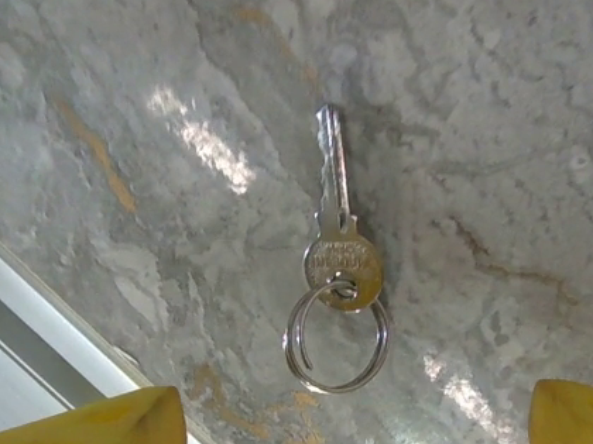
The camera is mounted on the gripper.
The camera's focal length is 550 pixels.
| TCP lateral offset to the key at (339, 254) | 3 millimeters left |
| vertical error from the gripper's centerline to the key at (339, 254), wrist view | 17 millimeters up |
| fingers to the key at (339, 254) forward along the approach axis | 23 millimeters |
